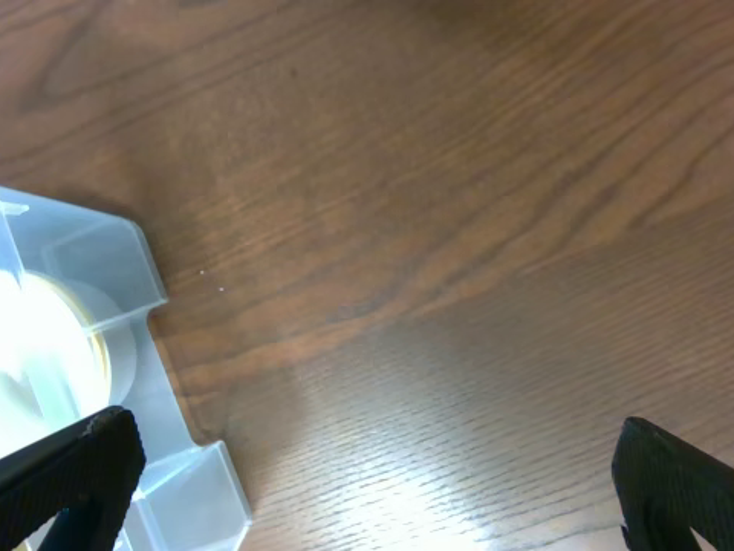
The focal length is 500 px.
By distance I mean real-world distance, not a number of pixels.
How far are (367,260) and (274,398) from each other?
0.368 ft

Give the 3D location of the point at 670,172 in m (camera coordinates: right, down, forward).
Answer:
(0.178, -0.060, 0.287)

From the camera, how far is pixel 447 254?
0.310 meters

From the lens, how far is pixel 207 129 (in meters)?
0.332

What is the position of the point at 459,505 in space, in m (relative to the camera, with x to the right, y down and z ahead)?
(0.059, 0.147, 0.317)

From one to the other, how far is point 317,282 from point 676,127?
0.769ft

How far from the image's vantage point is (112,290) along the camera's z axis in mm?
322

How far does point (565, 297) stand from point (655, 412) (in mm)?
87

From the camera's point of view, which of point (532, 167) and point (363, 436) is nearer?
point (532, 167)

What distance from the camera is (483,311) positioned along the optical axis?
308 millimetres

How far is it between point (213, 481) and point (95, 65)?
300 mm

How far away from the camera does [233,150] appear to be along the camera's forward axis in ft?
1.082

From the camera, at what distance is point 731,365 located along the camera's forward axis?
28.6 cm

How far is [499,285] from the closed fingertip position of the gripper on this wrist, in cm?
22.8

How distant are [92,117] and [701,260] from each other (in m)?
0.405

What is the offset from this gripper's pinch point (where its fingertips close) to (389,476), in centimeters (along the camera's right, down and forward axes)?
(1.4, 9.7, 22.8)

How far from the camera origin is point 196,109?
333mm

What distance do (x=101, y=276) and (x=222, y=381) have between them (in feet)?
0.343

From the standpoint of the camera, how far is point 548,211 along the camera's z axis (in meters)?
0.299

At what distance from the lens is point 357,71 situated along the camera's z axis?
0.314m

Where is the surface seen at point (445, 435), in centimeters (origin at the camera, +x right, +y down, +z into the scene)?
(5.0, 10.2, 31.6)

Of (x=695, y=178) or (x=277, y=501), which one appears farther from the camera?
(x=277, y=501)

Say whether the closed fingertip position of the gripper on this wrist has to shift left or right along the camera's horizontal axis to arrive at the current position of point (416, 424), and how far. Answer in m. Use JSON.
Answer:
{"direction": "right", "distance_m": 0.032}

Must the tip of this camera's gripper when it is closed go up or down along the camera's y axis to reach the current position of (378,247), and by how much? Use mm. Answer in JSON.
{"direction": "up", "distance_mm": 52}

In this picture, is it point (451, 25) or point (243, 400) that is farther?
point (243, 400)
